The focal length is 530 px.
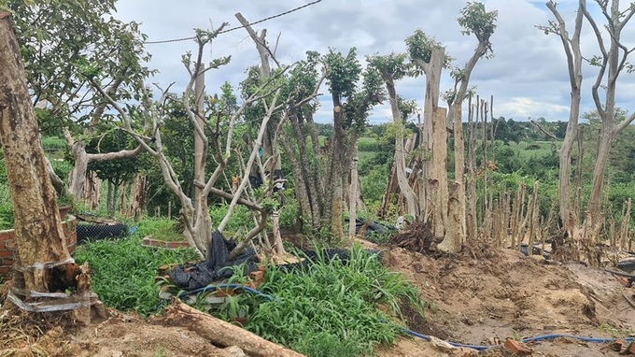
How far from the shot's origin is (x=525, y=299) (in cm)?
628

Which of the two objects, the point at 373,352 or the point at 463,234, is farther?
the point at 463,234

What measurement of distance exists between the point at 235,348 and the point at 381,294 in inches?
94.5

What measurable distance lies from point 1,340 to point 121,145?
6960 mm

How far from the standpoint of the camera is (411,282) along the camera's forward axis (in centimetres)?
608

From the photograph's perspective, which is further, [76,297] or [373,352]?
[373,352]

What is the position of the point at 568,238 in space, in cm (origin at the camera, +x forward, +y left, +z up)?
(873, -413, -99)

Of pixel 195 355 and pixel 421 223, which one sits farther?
pixel 421 223

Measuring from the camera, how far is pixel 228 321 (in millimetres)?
4324

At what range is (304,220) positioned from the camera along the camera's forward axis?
7137 mm

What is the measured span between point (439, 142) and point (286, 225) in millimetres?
2483

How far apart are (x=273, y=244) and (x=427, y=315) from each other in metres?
2.04

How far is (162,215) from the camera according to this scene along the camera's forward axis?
1145cm

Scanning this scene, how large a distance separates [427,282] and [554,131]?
14.9 meters

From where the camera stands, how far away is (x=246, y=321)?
14.4 feet

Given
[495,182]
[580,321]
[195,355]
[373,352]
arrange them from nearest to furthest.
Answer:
1. [195,355]
2. [373,352]
3. [580,321]
4. [495,182]

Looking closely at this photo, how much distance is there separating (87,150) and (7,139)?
678 cm

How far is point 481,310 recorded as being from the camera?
20.0 ft

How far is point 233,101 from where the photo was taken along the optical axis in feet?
22.1

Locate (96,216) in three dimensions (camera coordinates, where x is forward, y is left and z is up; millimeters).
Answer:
(8625, 3596, -616)

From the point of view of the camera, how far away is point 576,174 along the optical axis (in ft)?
33.7

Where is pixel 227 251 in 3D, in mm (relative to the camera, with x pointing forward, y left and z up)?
(4902, 834, -678)

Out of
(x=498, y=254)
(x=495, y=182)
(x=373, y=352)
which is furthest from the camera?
(x=495, y=182)
